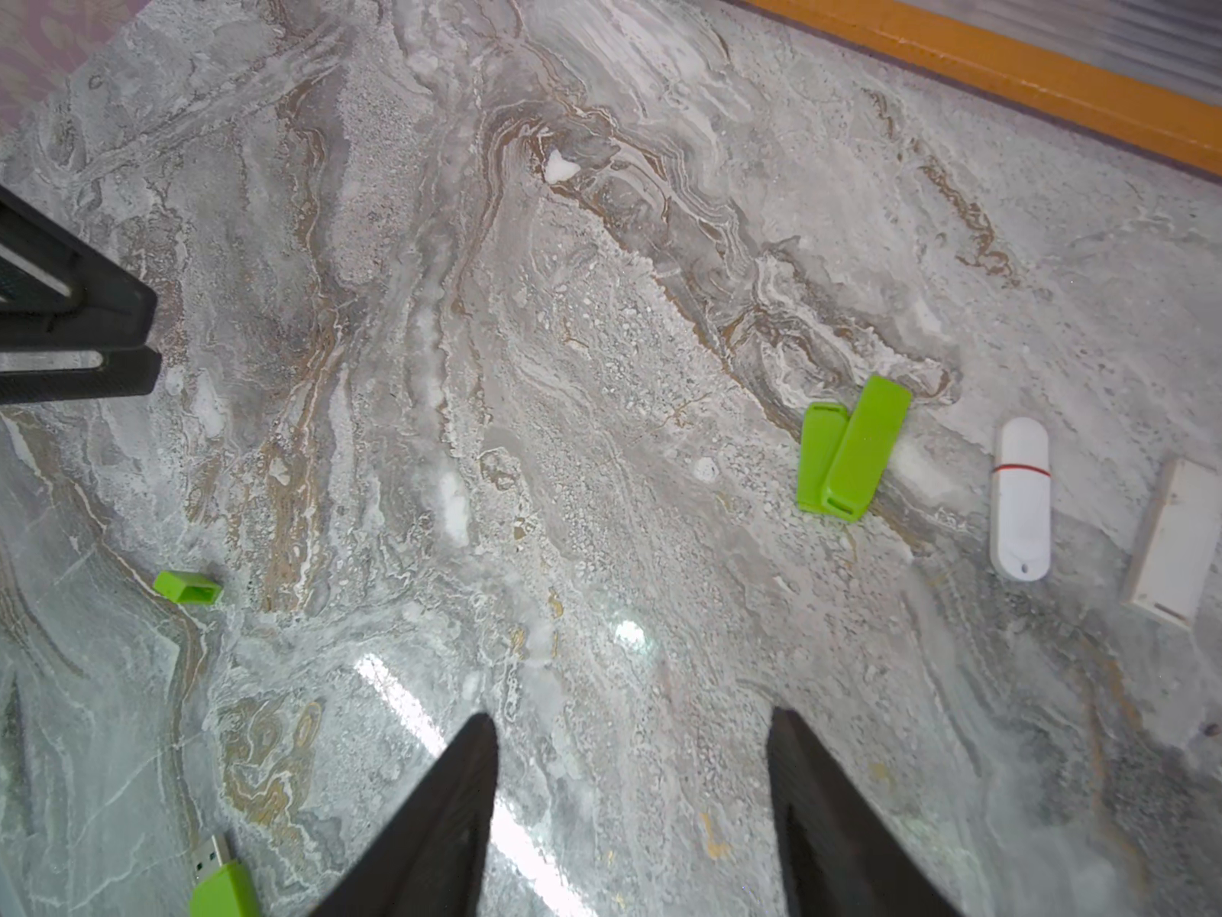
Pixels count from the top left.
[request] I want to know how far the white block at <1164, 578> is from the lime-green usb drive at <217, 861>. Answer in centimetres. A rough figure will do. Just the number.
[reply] 36
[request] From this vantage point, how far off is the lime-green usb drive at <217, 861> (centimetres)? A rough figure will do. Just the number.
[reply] 20
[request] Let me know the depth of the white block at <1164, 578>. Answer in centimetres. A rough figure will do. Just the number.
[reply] 18
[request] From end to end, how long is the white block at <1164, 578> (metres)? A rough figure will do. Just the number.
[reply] 0.06
